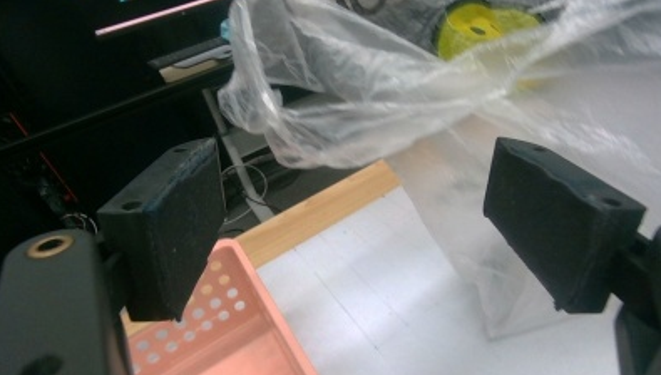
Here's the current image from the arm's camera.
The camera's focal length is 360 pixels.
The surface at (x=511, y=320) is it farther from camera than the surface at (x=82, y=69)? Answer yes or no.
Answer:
no
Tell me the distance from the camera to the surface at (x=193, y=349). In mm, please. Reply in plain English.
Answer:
Its depth is about 293 millimeters.
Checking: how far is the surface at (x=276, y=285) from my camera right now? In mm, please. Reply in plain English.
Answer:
Looks like 348 millimeters.
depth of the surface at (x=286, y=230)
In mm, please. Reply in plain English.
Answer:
The surface at (x=286, y=230) sits about 444 millimeters away.
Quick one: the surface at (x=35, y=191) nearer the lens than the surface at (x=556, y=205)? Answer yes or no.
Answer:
no
